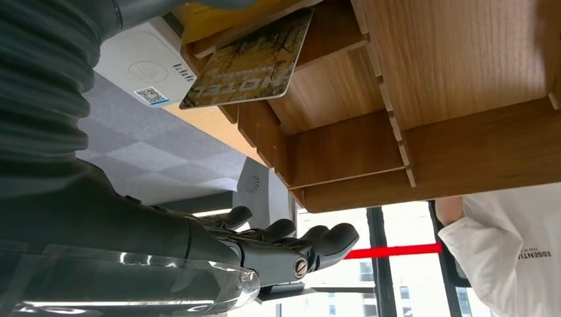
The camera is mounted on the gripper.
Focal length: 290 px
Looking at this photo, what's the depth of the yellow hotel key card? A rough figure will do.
~139 mm
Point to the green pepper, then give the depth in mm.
not in this picture
